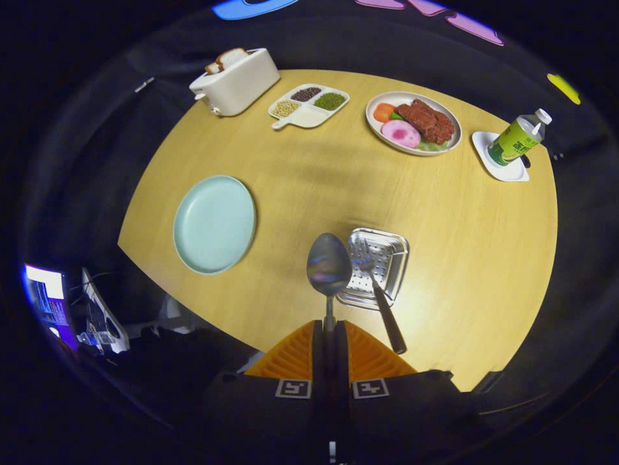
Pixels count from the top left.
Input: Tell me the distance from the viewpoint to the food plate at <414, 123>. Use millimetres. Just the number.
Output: 316
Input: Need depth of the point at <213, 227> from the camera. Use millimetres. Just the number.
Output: 395
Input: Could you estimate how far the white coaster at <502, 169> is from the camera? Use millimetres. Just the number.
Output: 268
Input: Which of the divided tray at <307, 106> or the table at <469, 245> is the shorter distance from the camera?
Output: table
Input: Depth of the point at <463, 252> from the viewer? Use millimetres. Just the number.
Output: 274
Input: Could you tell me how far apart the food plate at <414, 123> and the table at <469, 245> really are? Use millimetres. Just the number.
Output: 278
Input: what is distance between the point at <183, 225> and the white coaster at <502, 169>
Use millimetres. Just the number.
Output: 685
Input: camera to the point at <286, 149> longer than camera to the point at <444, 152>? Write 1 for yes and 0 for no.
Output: 1
